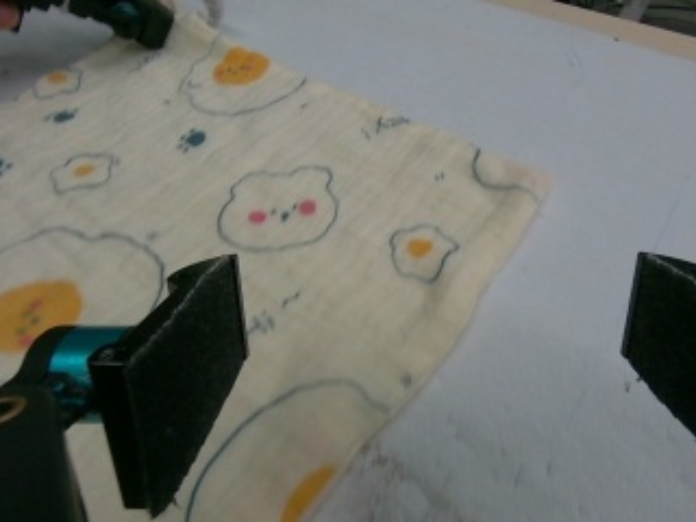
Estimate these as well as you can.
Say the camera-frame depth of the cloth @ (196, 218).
About 21.4 centimeters
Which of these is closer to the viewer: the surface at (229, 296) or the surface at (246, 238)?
The surface at (229, 296)
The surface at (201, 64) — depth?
About 30.0 centimeters
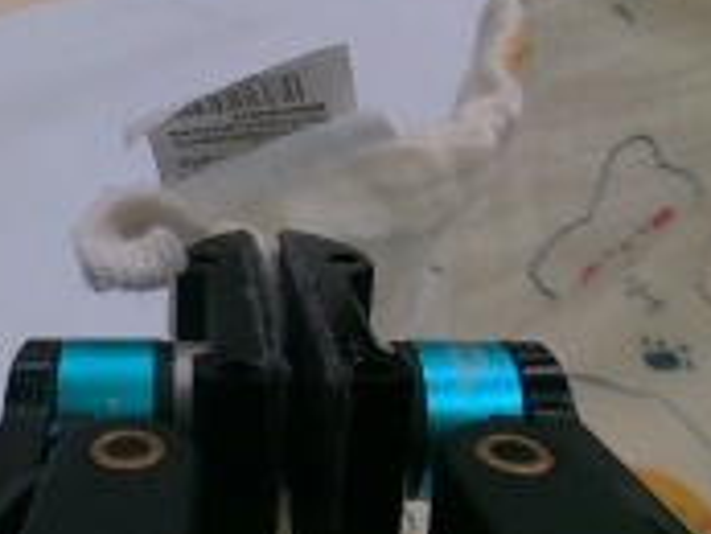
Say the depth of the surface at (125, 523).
About 6.0 centimeters
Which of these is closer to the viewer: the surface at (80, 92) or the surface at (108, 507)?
The surface at (108, 507)
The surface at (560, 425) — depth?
About 8.1 centimeters
